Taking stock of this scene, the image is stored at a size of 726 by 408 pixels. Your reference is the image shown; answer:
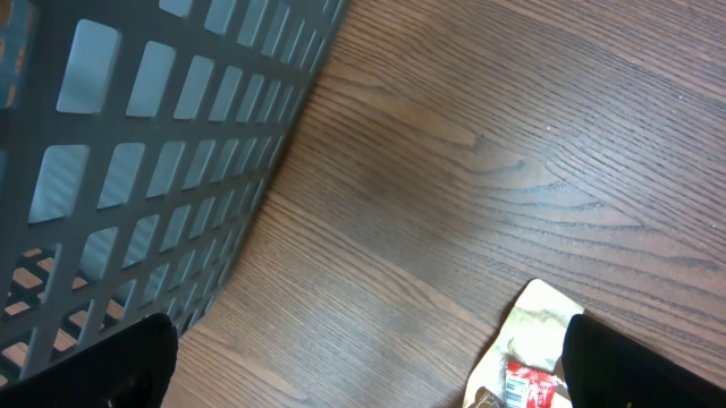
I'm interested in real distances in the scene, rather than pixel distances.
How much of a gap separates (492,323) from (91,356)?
284 millimetres

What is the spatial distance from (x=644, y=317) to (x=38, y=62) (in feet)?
1.171

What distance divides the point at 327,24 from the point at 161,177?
16.1cm

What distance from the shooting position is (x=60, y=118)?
3.96 inches

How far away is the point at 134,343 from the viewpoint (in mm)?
79

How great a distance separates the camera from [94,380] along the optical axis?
0.221 ft

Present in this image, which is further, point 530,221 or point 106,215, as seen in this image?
point 530,221

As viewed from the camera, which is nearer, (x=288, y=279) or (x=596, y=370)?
(x=596, y=370)

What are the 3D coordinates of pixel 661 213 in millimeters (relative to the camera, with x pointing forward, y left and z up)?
(255, -208, -6)

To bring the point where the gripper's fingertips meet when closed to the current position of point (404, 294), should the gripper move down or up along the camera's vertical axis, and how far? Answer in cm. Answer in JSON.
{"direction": "down", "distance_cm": 4.1}

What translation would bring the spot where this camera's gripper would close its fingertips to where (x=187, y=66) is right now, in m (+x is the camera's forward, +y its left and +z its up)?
(0.041, 0.065, 0.085)

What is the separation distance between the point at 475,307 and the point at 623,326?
107mm

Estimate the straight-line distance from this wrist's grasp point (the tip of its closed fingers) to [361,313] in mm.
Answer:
237

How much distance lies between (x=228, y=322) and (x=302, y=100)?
0.749 feet

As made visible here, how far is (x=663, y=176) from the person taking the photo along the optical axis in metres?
0.252

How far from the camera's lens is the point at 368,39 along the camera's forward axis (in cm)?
28.7

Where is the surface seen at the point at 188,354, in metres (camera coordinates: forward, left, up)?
(0.380, 0.183, -0.155)

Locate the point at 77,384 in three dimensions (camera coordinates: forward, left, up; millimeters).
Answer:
(64, 50, -31)

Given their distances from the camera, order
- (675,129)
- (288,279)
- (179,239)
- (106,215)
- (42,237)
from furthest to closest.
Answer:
(288,279) > (675,129) > (179,239) > (106,215) > (42,237)

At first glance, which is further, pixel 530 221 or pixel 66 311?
pixel 530 221

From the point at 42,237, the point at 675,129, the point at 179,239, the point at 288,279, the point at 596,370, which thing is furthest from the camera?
the point at 288,279

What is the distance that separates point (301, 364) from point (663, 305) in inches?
11.78

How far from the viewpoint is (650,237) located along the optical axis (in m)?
0.259

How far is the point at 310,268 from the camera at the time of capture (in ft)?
1.081

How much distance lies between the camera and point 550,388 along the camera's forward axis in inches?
11.31

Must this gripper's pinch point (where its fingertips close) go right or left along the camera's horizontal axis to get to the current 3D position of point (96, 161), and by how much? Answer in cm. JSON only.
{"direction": "left", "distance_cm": 8.7}

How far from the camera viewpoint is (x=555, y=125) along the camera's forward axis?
264 mm
